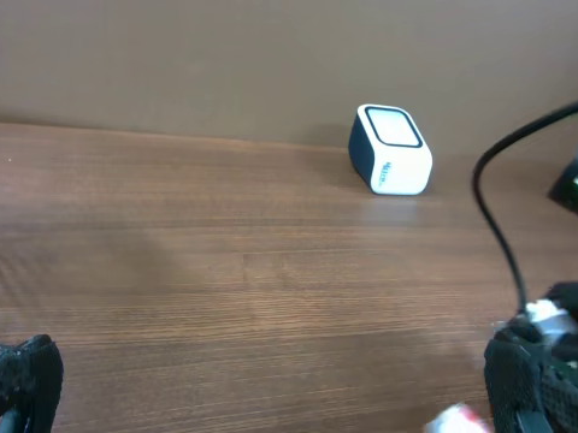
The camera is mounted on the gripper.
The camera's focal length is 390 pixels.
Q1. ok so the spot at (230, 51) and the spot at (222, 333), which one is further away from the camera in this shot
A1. The spot at (230, 51)

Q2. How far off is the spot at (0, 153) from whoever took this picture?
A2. 45.6 cm

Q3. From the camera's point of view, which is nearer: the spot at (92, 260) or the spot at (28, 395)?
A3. The spot at (28, 395)

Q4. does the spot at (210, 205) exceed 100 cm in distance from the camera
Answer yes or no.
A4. No

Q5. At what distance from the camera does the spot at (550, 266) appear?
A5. 45.8 cm

